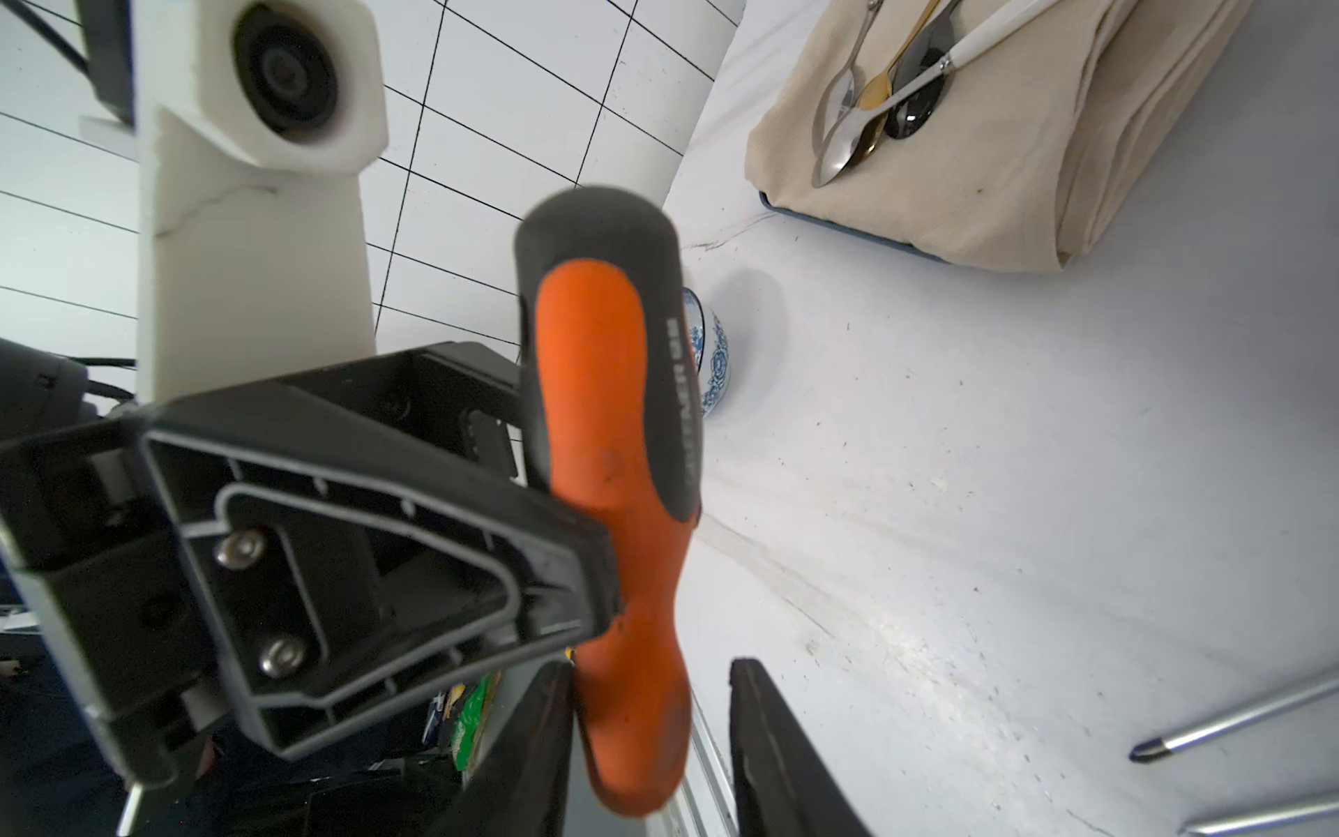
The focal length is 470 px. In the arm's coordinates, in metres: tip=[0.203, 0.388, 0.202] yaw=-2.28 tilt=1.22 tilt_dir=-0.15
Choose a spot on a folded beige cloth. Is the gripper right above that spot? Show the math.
Folded beige cloth: at (1000, 144)
Going straight down, the gripper lands at: (655, 686)
Gap right in the image ≈ 0.062 m
Gap up in the image ≈ 0.210 m
Image right, in the arm's axes = (cos(yaw), sin(yaw)) = (cos(-2.28), sin(-2.28)) = (-0.651, -0.759)
Image up, in the arm's axes = (-sin(yaw), cos(yaw)) = (0.759, -0.651)
Move = gap right × image right + gap up × image up = 0.062 × (-0.651, -0.759) + 0.210 × (0.759, -0.651) = (0.119, -0.184) m
New position = tip + move = (0.203, 0.388) + (0.119, -0.184) = (0.322, 0.204) m
Length of the move = √(0.119² + (-0.184)²) = 0.219 m
Lined up (within 0.02 m)? 0.219 ≥ 0.02, so no
